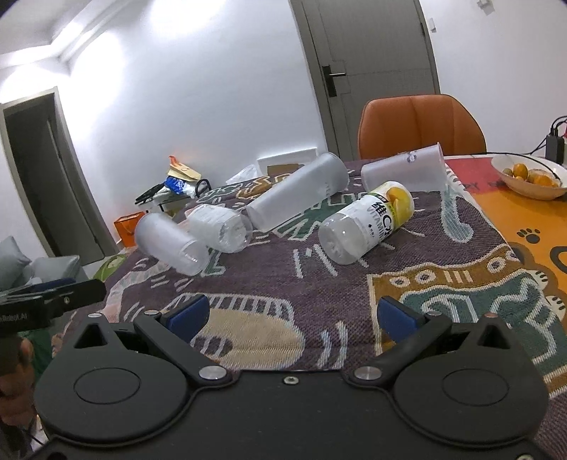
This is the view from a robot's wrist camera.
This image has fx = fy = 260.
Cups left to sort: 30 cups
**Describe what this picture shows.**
A black gripper faces a table with a patterned cloth where several translucent cup-like containers lie on their sides, with a chair and a grey door behind.

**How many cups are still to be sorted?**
30 cups

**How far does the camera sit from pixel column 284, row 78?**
approx. 1617 mm

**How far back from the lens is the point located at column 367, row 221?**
approx. 294 mm

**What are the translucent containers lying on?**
A patterned cloth on the table

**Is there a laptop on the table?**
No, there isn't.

